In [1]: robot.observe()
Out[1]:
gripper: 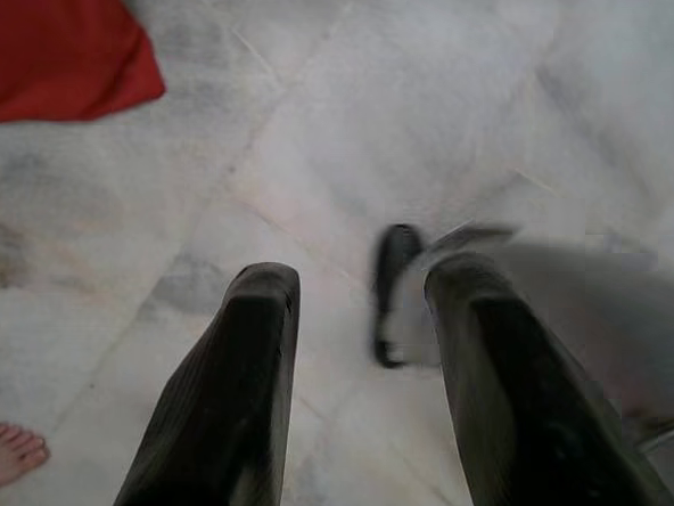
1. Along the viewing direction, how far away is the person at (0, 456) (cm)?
Around 66.1 cm
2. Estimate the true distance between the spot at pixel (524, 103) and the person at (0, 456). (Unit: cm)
Around 88.7 cm
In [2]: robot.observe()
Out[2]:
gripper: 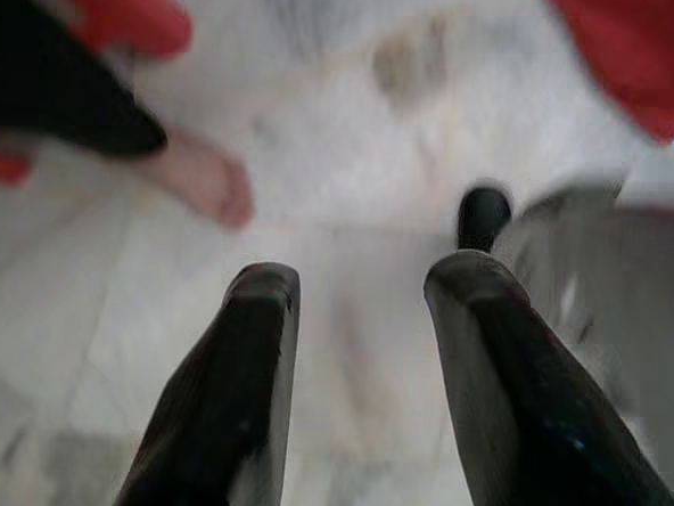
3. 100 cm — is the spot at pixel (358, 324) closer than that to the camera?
Yes
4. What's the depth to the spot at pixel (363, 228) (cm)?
Around 61.0 cm
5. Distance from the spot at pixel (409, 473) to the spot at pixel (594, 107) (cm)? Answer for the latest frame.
Around 54.3 cm
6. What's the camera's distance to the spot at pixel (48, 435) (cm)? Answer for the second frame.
Around 64.1 cm
